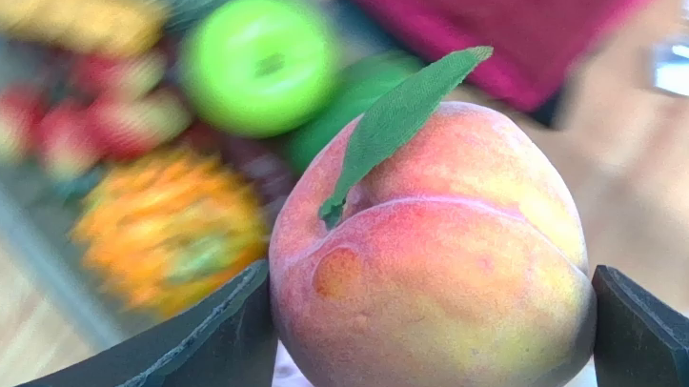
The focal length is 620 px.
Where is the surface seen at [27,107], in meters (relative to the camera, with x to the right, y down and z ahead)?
(-0.181, -0.050, 0.392)

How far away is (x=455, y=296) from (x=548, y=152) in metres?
0.431

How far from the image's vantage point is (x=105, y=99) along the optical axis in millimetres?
376

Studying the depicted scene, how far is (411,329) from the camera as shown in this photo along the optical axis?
0.360ft

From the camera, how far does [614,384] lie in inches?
4.61

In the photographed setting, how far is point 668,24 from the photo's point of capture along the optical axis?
22.57 inches

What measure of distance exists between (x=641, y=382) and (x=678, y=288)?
424mm

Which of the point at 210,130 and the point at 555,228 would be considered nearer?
the point at 555,228

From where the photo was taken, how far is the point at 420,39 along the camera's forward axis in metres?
0.507

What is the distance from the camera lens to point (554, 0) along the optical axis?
20.34 inches

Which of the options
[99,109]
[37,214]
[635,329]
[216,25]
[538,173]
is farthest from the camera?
[37,214]

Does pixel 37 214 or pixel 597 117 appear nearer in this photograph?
pixel 37 214

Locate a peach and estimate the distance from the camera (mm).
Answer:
(440, 274), 109 mm

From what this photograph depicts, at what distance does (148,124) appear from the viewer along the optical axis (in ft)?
1.218

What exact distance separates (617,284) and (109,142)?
31.3 centimetres

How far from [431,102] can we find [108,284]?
293 mm

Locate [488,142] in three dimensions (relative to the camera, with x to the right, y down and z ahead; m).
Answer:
(0.030, -0.011, 0.125)

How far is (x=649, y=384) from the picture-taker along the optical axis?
0.318ft
